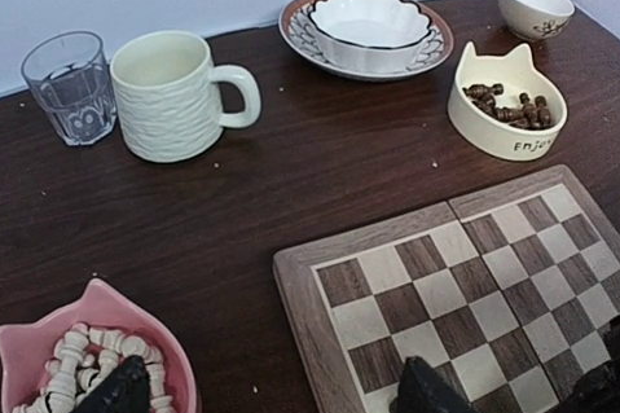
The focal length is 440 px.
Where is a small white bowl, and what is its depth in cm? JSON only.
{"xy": [536, 12], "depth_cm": 48.1}
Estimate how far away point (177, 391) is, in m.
0.236
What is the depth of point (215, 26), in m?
0.566
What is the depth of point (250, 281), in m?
0.311
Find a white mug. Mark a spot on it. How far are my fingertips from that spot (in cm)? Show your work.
Where the fingertips would meet: at (274, 381), depth ≈ 9.3 cm
White mug: at (148, 97), depth ≈ 34.1 cm
Ahead = object depth - fingertip depth = 34.1 - 9.3 = 24.8 cm
Right of the fingertips ≈ -9.9 cm
Down from the fingertips ≈ -9.9 cm
Straight-line distance = √(ahead² + right² + down²) = √(24.8² + (-9.9)² + (-9.9)²) = 28.5 cm
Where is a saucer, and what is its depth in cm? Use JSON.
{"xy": [298, 29], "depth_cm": 49.2}
